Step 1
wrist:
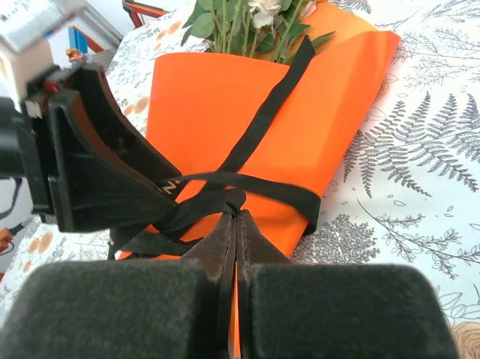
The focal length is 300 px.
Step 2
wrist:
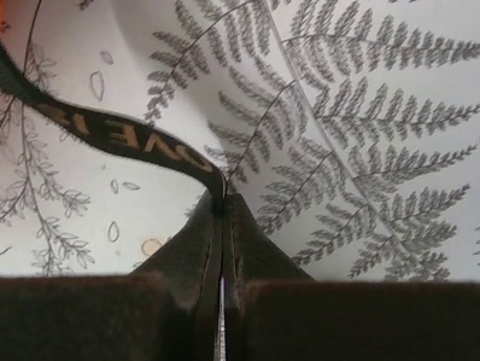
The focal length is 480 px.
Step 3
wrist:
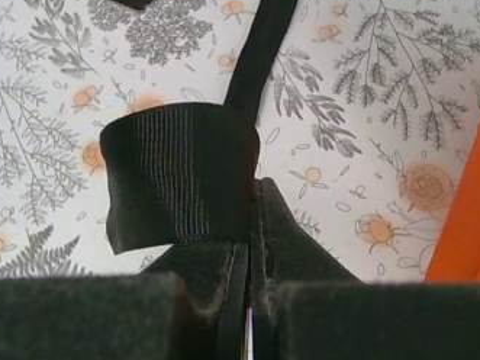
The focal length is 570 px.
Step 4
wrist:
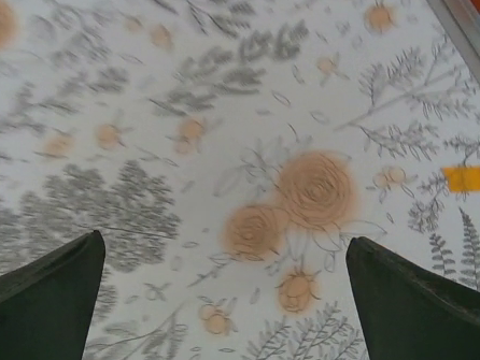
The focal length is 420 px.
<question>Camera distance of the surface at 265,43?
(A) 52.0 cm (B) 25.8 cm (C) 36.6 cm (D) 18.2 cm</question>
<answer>B</answer>
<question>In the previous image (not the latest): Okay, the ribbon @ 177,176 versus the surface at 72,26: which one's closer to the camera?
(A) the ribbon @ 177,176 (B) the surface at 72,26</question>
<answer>A</answer>
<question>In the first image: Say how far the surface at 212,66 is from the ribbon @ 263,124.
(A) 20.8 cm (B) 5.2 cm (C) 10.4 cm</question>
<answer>C</answer>
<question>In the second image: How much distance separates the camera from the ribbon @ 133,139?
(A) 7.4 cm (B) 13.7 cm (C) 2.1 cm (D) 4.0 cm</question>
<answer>B</answer>
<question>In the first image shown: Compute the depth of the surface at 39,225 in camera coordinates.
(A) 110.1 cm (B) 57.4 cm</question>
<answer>B</answer>
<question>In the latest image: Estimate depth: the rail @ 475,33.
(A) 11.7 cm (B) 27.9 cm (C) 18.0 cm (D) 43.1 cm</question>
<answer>B</answer>
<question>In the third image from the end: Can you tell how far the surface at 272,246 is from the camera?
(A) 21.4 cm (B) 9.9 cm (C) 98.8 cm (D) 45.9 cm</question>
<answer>B</answer>
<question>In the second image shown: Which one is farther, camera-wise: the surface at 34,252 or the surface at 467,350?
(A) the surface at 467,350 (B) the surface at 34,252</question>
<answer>B</answer>
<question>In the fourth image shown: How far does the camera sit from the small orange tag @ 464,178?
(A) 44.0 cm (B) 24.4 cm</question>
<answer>B</answer>
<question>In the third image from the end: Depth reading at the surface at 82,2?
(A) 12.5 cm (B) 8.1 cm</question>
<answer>A</answer>
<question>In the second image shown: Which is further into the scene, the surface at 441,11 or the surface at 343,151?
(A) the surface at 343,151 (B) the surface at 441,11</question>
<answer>A</answer>
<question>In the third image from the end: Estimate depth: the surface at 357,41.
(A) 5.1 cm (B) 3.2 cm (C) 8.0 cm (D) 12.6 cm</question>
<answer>D</answer>
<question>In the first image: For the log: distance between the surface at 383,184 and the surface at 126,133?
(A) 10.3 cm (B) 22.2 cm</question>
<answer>B</answer>
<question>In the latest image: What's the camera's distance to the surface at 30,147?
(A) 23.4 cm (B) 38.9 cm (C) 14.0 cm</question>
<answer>A</answer>
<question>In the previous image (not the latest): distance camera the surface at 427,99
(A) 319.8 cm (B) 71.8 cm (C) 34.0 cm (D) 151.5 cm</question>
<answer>C</answer>
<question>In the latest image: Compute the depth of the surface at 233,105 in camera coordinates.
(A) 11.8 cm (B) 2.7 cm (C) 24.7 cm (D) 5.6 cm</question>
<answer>C</answer>
